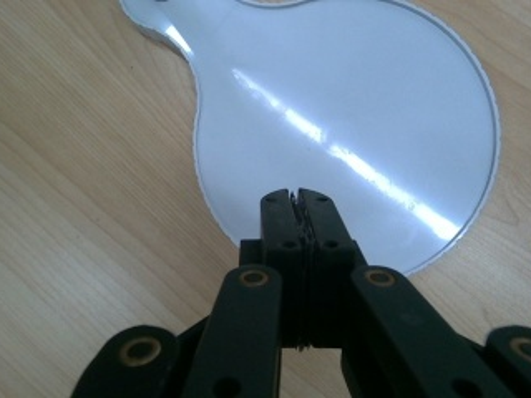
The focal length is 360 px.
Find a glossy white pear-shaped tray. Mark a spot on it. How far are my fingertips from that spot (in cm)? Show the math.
Where the fingertips would meet: at (291, 219), depth ≈ 11.2 cm
Glossy white pear-shaped tray: at (347, 111), depth ≈ 20.6 cm
Forward = object depth − fingertip depth = 20.6 − 11.2 = 9.4 cm
Right of the fingertips ≈ 3.9 cm
Down from the fingertips ≈ -5.6 cm
Distance = √(forward² + right² + down²) = √(9.4² + 3.9² + (-5.6)²) = 11.6 cm
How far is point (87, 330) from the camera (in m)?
0.233
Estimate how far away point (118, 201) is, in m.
0.233
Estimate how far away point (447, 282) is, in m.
0.205
